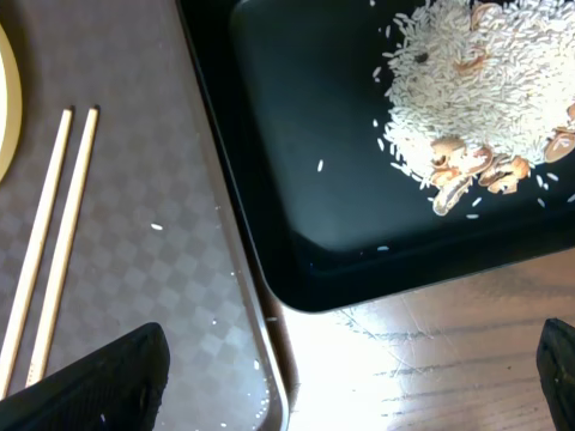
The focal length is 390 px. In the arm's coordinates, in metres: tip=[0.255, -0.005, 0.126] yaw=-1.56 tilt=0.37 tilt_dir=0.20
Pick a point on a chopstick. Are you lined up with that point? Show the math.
Chopstick: pixel (30, 267)
Spot straight below the gripper: (362, 256)
Offset right in the image ~ -0.214 m
Offset up in the image ~ -0.012 m
Image right, in the arm's axes = (cos(yaw), sin(yaw)) = (cos(-1.56), sin(-1.56)) = (0.011, -1.000)
Image up, in the arm's axes = (-sin(yaw), cos(yaw)) = (1.000, 0.011)
Move = offset right * image right + offset up * image up = -0.214 * (0.011, -1.000) + (-0.012) * (1.000, 0.011) = (-0.014, 0.214) m
Target = tip + move = (0.255, -0.005) + (-0.014, 0.214) = (0.241, 0.209) m
Length of the move = sqrt((-0.014)**2 + 0.214**2) = 0.214 m
Lined up (within 0.02 m)? 0.214 >= 0.02, so no
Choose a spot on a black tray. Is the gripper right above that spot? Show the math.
Black tray: pixel (289, 59)
Spot straight below the gripper: (362, 256)
Offset right in the image ~ -0.043 m
Offset up in the image ~ 0.114 m
Image right, in the arm's axes = (cos(yaw), sin(yaw)) = (cos(-1.56), sin(-1.56)) = (0.011, -1.000)
Image up, in the arm's axes = (-sin(yaw), cos(yaw)) = (1.000, 0.011)
Move = offset right * image right + offset up * image up = -0.043 * (0.011, -1.000) + 0.114 * (1.000, 0.011) = (0.114, 0.044) m
Target = tip + move = (0.255, -0.005) + (0.114, 0.044) = (0.369, 0.039) m
Length of the move = sqrt(0.114**2 + 0.044**2) = 0.122 m
Lined up (within 0.02 m)? 0.122 >= 0.02, so no
